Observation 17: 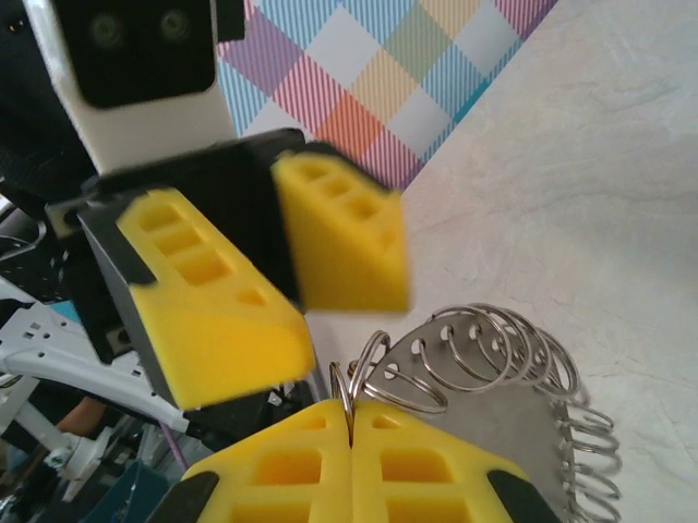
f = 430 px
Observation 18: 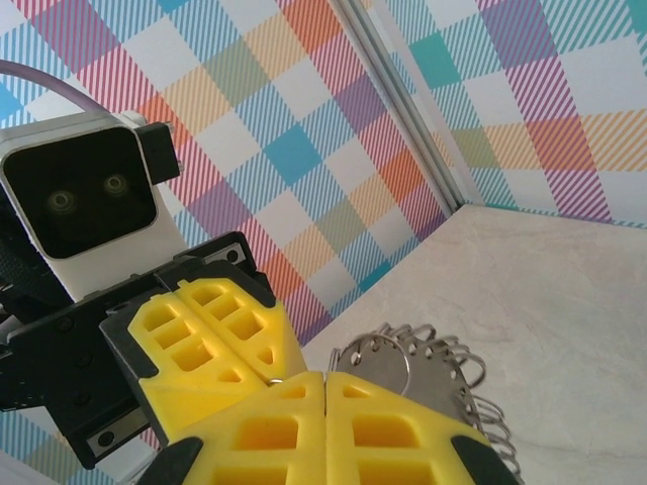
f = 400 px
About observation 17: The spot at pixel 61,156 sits 7.0 in from the camera.
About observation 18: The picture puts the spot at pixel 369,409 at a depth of 2.9 in.
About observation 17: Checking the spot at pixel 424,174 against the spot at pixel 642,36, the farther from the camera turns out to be the spot at pixel 424,174.
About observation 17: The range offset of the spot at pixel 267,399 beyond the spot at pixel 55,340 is 3.2 in.
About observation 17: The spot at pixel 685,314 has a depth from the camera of 10.7 in.
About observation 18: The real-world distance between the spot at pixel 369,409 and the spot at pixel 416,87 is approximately 31.0 in.
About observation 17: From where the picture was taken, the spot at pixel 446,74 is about 28.1 in away.
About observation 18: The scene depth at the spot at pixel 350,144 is 31.4 in.
